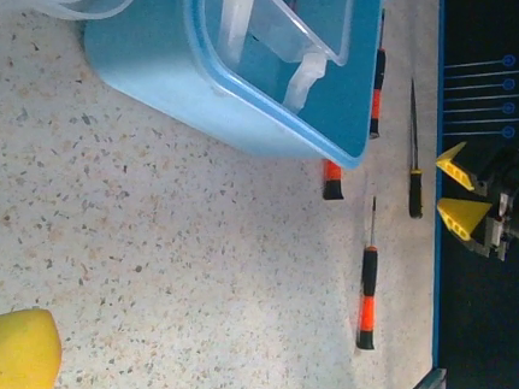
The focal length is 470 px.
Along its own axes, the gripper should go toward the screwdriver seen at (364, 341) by 7.0cm right and 26.9cm down.
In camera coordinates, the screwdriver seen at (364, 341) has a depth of 43.3cm.
